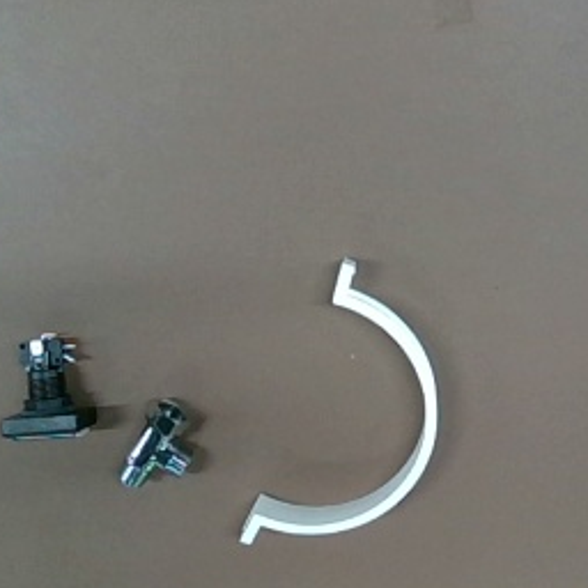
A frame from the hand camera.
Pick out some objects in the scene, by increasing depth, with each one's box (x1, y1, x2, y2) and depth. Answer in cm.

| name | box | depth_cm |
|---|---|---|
| small metal connector | [119, 400, 193, 489] | 56.3 |
| white curved plastic piece | [241, 257, 439, 544] | 57.2 |

